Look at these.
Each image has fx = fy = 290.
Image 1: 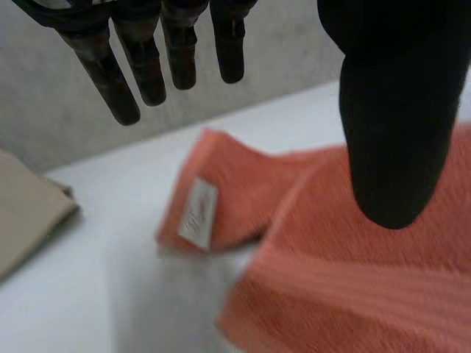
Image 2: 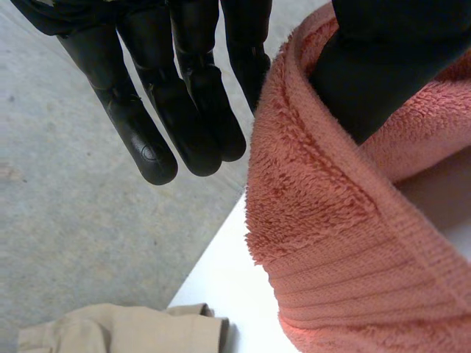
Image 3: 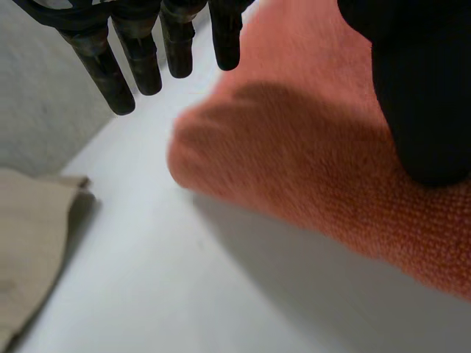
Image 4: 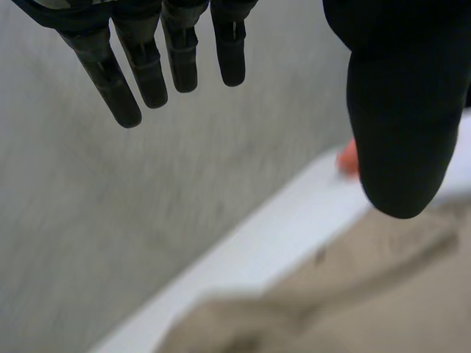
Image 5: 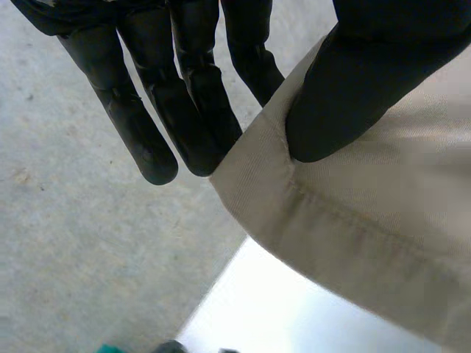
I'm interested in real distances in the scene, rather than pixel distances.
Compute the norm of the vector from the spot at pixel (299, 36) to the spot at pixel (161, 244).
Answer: Roughly 58.5 cm.
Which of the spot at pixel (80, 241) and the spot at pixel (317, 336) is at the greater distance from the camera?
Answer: I think the spot at pixel (80, 241).
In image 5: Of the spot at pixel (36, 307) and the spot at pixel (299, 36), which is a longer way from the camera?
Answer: The spot at pixel (299, 36), it's more distant.
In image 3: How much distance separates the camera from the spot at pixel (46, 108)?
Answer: The spot at pixel (46, 108) sits about 56.1 cm away.
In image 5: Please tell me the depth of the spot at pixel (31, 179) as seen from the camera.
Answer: Maybe 49.8 cm.
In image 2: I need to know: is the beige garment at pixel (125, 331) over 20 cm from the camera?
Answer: Yes.
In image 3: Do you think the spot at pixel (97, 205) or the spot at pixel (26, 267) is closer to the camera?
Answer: The spot at pixel (26, 267), I think.
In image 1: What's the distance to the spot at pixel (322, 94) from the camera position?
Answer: It's 73.8 cm away.
